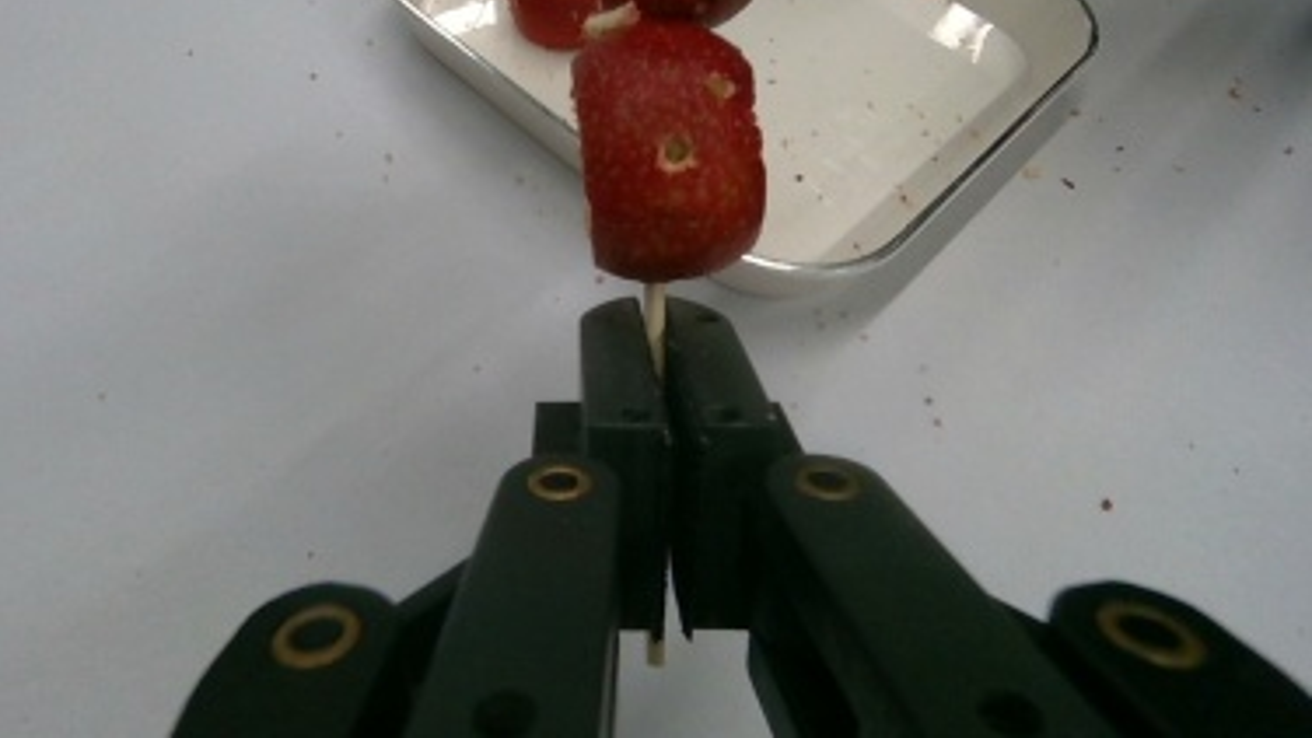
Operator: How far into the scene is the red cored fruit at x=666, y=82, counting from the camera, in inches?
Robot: Approximately 3 inches
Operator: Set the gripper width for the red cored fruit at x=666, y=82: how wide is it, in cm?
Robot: Approximately 2 centimeters
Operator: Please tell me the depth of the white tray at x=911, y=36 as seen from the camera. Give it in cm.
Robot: Approximately 21 centimeters
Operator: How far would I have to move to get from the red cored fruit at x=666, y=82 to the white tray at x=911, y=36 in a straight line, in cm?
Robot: Approximately 17 centimeters
